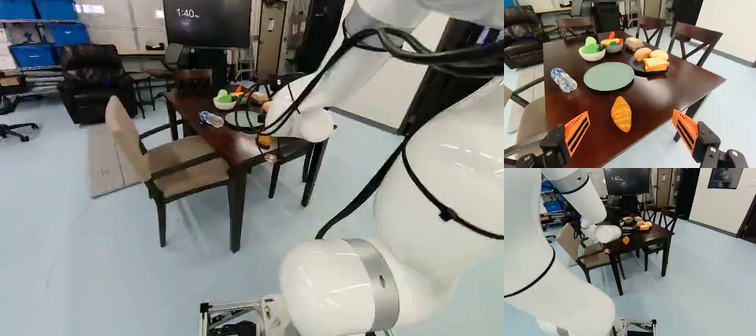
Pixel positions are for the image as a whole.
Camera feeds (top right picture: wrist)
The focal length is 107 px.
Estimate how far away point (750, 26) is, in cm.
182.9
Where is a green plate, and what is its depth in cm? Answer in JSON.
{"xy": [609, 76], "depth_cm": 55.1}
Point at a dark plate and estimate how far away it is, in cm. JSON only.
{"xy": [639, 66], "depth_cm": 63.2}
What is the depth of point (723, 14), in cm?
211.9
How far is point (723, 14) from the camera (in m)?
2.122
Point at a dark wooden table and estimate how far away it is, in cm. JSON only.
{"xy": [652, 100], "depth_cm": 43.6}
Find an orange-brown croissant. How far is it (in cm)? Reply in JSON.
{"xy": [621, 115], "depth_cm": 33.4}
